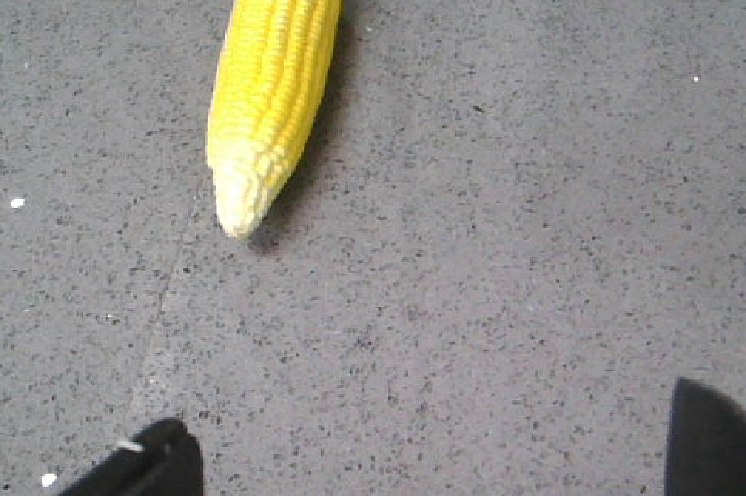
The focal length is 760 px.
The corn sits 25.0cm from the gripper's fingertips.
